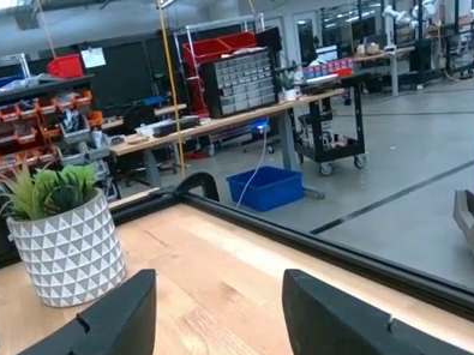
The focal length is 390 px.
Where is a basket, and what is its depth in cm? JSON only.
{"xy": [276, 190], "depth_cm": 279.6}
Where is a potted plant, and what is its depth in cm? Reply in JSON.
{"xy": [60, 217], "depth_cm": 46.0}
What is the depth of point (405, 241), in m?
1.967
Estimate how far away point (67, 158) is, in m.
2.182
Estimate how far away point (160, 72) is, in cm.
371.4
